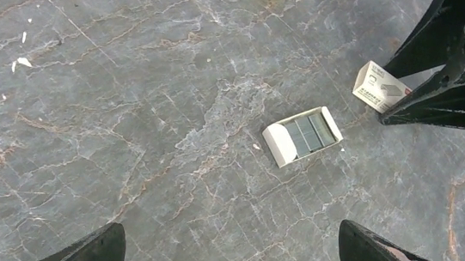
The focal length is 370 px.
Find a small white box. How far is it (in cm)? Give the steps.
Pixel: (380, 89)
Edge pixels: (368, 104), (389, 75)
Apparent size = sqrt((389 - 368)^2 + (104 - 75)^2) = 36 px
Actual size ≈ 3.2 cm
Depth = focal length * actual size / apparent size = 370 * 3.2 / 36 = 32.9 cm
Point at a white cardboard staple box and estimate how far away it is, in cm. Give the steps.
Pixel: (306, 132)
Edge pixels: (294, 116), (310, 154)
Apparent size = sqrt((310 - 294)^2 + (154 - 116)^2) = 41 px
Actual size ≈ 3.1 cm
Depth = focal length * actual size / apparent size = 370 * 3.1 / 41 = 28.0 cm
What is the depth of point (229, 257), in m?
0.240
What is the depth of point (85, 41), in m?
0.243
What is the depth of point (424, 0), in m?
0.421
